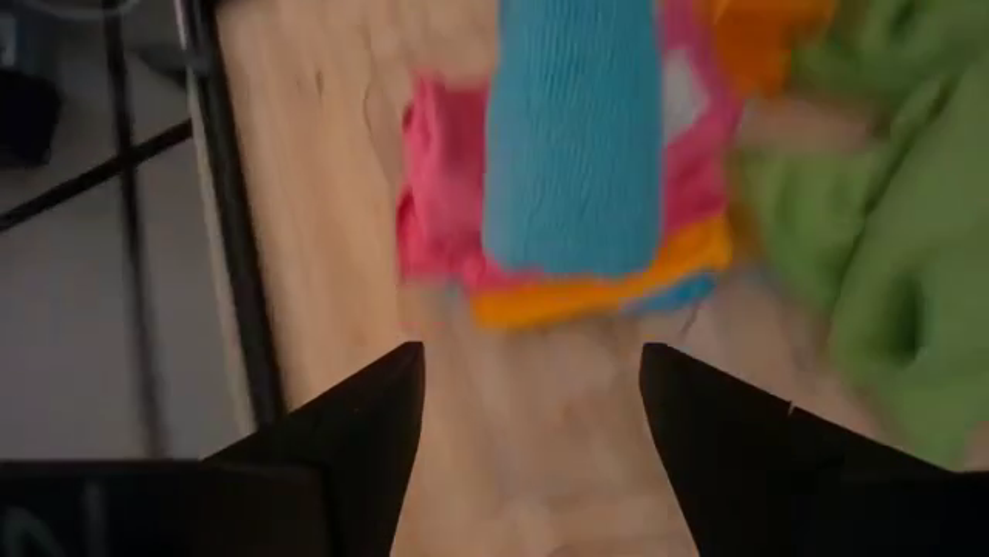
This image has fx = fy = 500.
Q1. Looking at this frame, should the TCP go left to align with the blue towel located at (598, 64)? Format: JSON
A1. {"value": false}

Q2. Fingertips to the orange towel located at (533, 304): how far? (Unit: inches) Format: JSON
A2. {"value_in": 6.3}

Q3. my fingertips and the pink towel located at (441, 254): how far apart? (Unit: inches) Format: JSON
A3. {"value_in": 5.8}

Q4. How far should the fingers shift up or down, in the wrist frame, to be in line with the blue towel located at (598, 64)? (Unit: inches) Format: JSON Count up as positive.
A4. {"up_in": 2.6}

